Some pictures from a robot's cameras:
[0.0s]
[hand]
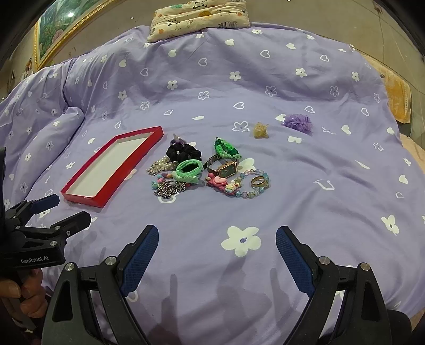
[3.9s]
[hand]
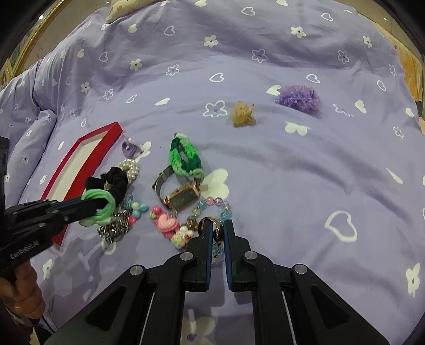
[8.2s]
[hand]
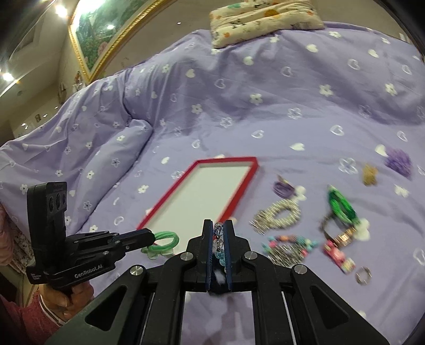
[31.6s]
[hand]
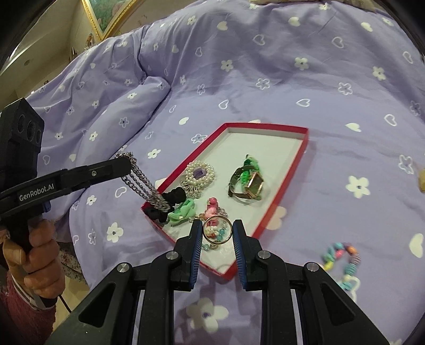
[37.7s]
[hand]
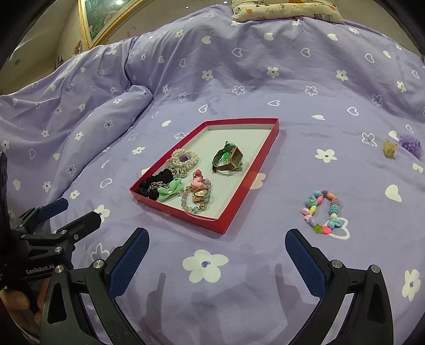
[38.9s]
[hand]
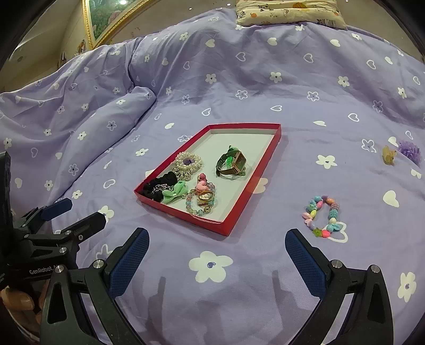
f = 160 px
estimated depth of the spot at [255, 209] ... 22 cm
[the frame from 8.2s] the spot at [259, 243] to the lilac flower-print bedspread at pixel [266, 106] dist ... 44 cm
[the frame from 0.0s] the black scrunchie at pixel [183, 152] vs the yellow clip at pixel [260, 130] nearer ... The black scrunchie
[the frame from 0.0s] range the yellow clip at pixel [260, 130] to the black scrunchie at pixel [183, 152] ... 18 cm
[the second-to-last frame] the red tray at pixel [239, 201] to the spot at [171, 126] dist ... 42 cm
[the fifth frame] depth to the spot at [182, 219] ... 22 cm
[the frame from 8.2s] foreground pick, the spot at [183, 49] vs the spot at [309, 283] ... The spot at [309, 283]
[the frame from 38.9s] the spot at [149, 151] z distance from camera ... 46 cm
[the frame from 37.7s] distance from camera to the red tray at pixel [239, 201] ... 21 cm
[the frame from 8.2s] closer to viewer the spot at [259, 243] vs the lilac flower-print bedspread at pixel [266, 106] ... The spot at [259, 243]
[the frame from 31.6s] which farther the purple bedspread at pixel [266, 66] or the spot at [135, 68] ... The spot at [135, 68]
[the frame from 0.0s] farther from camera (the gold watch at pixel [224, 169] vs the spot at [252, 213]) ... The gold watch at pixel [224, 169]
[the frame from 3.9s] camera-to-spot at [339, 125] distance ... 19 cm
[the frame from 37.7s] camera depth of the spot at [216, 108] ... 49 cm
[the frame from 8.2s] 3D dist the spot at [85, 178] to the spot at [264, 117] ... 80 cm
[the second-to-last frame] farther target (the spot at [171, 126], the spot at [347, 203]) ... The spot at [171, 126]
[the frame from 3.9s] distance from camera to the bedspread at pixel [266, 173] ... 17 cm
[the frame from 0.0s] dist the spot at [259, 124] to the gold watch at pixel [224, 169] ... 17 cm
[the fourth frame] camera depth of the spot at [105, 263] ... 22 cm
